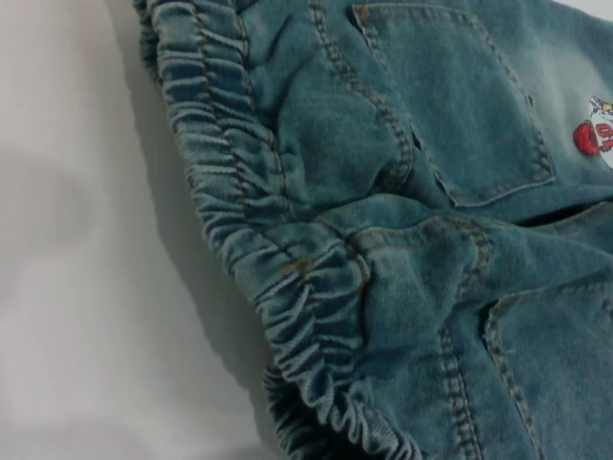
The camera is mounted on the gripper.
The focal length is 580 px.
Q: How far is the spot at pixel (x=91, y=364) from me, looking through this camera? Use centimeters. Leave out the unit.
A: 17.9
Q: How far are the spot at pixel (x=406, y=363) and the spot at pixel (x=54, y=423) from each other? Use centimeters. Leave out the unit.
A: 12.1
Q: Would you say the spot at pixel (x=221, y=104) lies more than 40 cm from where the camera is? True or false?
A: False.
Q: Depth of the spot at pixel (x=448, y=117) minus depth of the spot at pixel (x=245, y=14)? Use centimeters. Leave out the unit.
A: 6.4
Q: Find the distance between the spot at pixel (x=54, y=423) and the camera. Use centimeters. Leave out the unit.
A: 16.8
Q: What's the length of the vector from the spot at pixel (x=448, y=117) to the spot at pixel (x=510, y=83)? Use centimeters. Leave out the unit.
A: 6.5
Q: the camera and the spot at pixel (x=406, y=363) more than 10 cm apart? True or false?
A: True.
